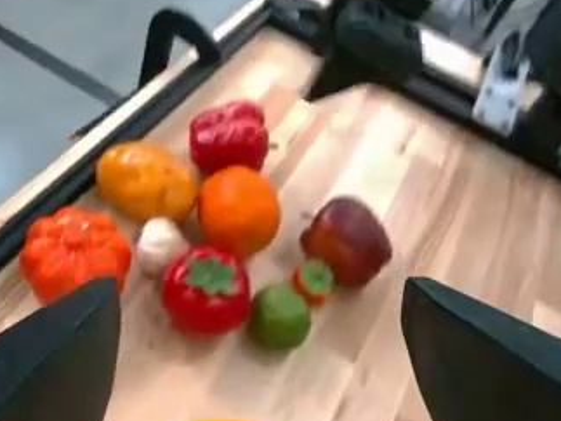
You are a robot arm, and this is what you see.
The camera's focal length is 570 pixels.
Tapping the tomato at pixel (x=77, y=253) on its left side as the camera sees it: will that move the tomato at pixel (x=77, y=253) away from the red pepper at pixel (x=226, y=126)?
[A] no
[B] yes
Answer: A
Turn this photo 90° to the right: does the tomato at pixel (x=77, y=253) end up below or above the red pepper at pixel (x=226, y=126)?
[A] above
[B] below
Answer: A
